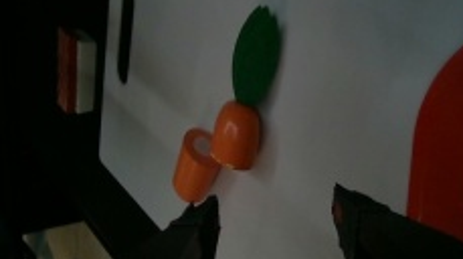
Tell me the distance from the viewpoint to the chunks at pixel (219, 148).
24.9 cm
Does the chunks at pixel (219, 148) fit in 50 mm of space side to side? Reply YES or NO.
YES
